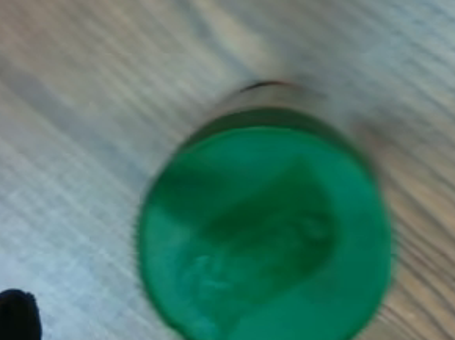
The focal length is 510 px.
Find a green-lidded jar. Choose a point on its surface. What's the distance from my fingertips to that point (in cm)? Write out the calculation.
Where the fingertips would meet: at (284, 319), depth ≈ 9.5 cm
Green-lidded jar: at (264, 226), depth ≈ 12.1 cm
Ahead = object depth - fingertip depth = 12.1 - 9.5 = 2.6 cm
Right of the fingertips ≈ -0.5 cm
Down from the fingertips ≈ -1.3 cm
Straight-line distance = sqrt(ahead^2 + right^2 + down^2) = sqrt(2.6^2 + (-0.5)^2 + (-1.3)^2) = 2.9 cm
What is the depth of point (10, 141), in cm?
21.2
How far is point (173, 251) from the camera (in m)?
0.12
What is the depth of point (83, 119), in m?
0.21
